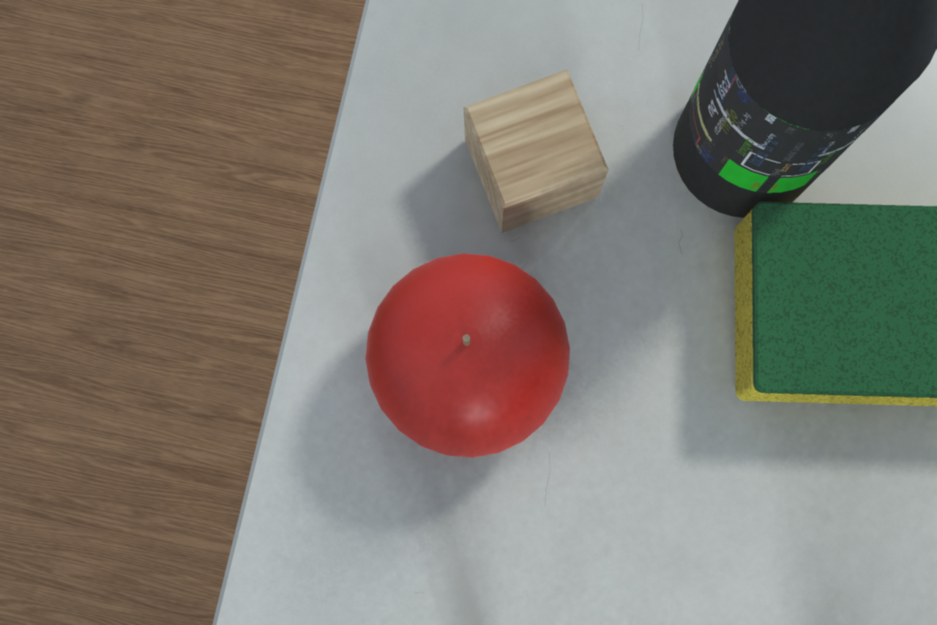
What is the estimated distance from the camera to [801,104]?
366 millimetres

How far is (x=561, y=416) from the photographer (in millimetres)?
484

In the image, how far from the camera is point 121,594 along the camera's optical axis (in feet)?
4.456

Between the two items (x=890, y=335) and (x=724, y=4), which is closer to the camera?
(x=890, y=335)

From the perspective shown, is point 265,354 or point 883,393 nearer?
point 883,393

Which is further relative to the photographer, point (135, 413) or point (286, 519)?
point (135, 413)

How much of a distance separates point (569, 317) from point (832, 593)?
5.89 inches

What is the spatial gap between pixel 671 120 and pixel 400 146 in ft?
0.374

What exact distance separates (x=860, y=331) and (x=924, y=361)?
2.6 centimetres

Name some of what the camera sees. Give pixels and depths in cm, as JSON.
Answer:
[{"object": "block", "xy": [534, 151], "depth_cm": 45.8}]

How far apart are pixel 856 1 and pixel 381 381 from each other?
20.5 centimetres

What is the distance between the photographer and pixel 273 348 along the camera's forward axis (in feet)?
4.601

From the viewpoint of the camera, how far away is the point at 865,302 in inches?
17.76

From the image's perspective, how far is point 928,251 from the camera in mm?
454

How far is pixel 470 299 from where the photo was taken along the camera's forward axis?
42.3 cm

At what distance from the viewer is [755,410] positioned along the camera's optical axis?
48.4cm

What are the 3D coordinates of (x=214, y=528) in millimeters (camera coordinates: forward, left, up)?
(1369, 290, -246)

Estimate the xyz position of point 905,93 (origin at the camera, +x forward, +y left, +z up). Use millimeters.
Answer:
(505, -184, 92)
